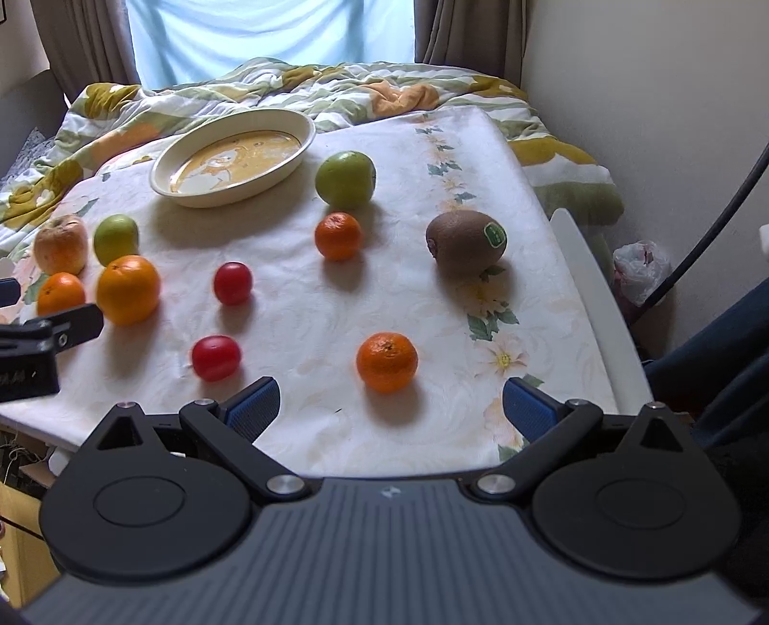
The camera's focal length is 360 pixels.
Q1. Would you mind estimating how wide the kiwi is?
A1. 5.8cm

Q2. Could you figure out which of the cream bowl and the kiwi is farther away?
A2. the cream bowl

